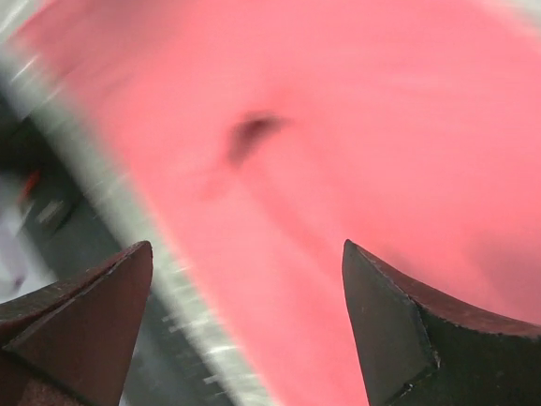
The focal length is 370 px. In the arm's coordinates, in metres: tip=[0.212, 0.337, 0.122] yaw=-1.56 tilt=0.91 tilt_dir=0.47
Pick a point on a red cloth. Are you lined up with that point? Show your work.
Red cloth: pixel (407, 89)
Spot straight below the gripper: (333, 220)
Error right in the picture ≈ 0.044 m
Error up in the picture ≈ 0.080 m
Picture right, in the arm's axes = (cos(yaw), sin(yaw)) = (cos(-1.56), sin(-1.56)) = (0.011, -1.000)
Picture up, in the arm's axes = (-sin(yaw), cos(yaw)) = (1.000, 0.011)
Move = error right × picture right + error up × picture up = 0.044 × (0.011, -1.000) + 0.080 × (1.000, 0.011) = (0.080, -0.043) m
New position = tip + move = (0.212, 0.337) + (0.080, -0.043) = (0.292, 0.294) m
Length of the move = √(0.080² + (-0.043)²) = 0.091 m
Lined up (within 0.02 m)? 0.091 ≥ 0.02, so no
